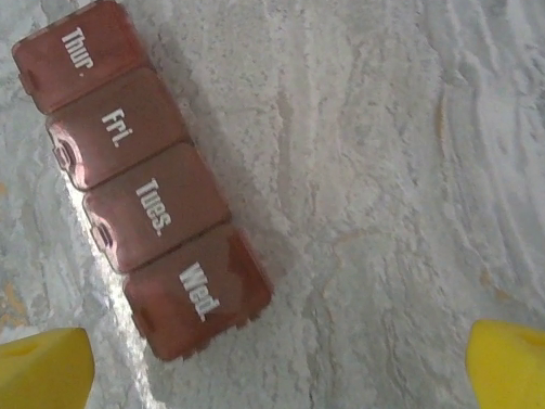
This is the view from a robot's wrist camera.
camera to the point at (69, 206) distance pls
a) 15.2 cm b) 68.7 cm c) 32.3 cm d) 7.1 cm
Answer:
a) 15.2 cm
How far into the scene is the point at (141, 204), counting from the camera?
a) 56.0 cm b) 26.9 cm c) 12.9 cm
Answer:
c) 12.9 cm
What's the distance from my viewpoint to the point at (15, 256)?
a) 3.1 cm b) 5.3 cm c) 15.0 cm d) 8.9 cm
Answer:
c) 15.0 cm
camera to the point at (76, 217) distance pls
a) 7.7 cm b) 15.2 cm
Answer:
b) 15.2 cm
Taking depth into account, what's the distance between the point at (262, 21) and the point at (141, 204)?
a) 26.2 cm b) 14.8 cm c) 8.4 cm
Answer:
c) 8.4 cm
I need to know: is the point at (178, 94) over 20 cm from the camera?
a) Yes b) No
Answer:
b) No
